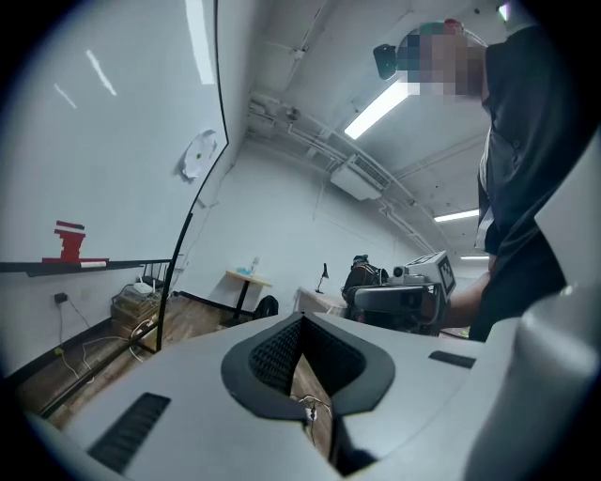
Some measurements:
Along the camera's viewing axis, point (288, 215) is 8 feet out.
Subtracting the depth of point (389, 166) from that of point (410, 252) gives 6 feet.
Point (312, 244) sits 9 feet from the camera.
